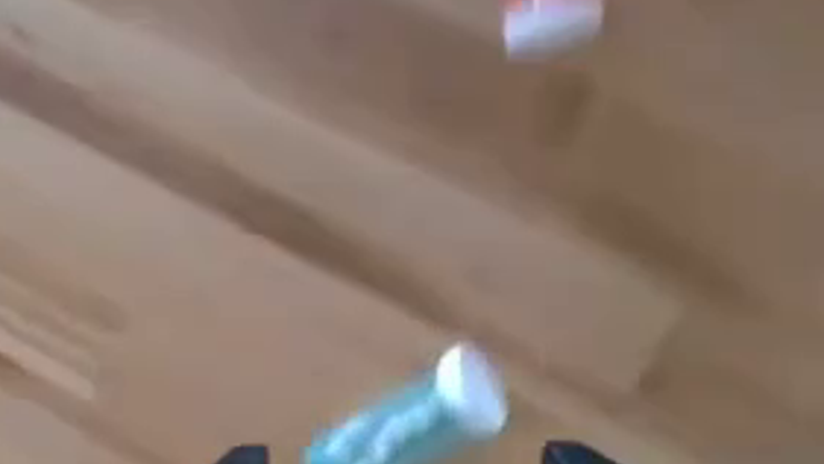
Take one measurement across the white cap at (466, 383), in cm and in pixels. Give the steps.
Actual size ≈ 2.8 cm
Endpoints: (446, 356), (500, 429)
Apparent size = √((500 − 446)² + (429 − 356)²) = 91 px
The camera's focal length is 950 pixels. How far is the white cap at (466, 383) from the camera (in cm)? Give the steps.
Distance from the camera = focal length × actual size / apparent size = 950 × 2.8 / 91 = 29.2 cm
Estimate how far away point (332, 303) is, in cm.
30.8
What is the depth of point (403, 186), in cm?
29.3
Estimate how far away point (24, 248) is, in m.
0.345
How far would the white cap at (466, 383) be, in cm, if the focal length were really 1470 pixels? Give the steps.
Distance from the camera = focal length × actual size / apparent size = 1470 × 2.8 / 91 = 45.2 cm
